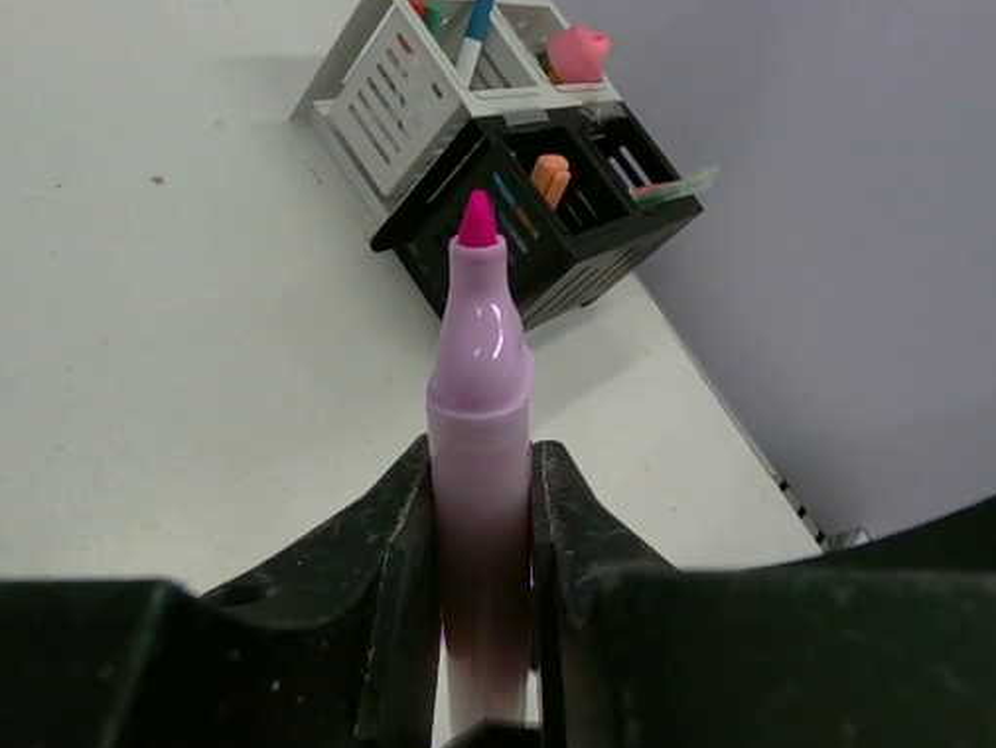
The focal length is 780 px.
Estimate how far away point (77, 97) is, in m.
0.449
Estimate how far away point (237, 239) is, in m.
0.470
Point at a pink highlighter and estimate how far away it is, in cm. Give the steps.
Position in the image: (484, 370)
Edge pixels: (432, 461), (529, 462)
Span in the image = √((529 - 432)² + (462 - 461)²) = 97 px
Real span ≈ 1.4 cm
Distance from the camera = focal length · real span / span in the image = 780 · 1.4 / 97 = 11.3 cm
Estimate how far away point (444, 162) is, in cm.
48.0
